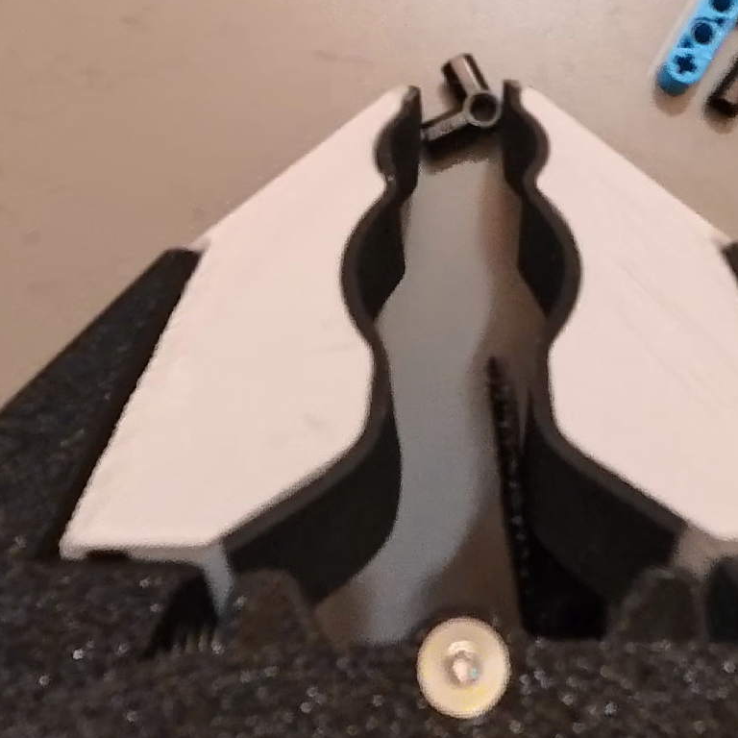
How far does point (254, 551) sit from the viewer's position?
7.1 cm

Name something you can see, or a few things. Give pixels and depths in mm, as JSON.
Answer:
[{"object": "grey table", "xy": [249, 149], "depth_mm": 151}]

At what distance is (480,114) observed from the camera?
14.3 centimetres

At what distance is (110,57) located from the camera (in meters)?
0.153

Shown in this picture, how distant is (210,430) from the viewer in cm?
7.8

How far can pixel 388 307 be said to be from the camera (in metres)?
0.150

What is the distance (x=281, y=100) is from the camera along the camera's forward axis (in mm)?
150
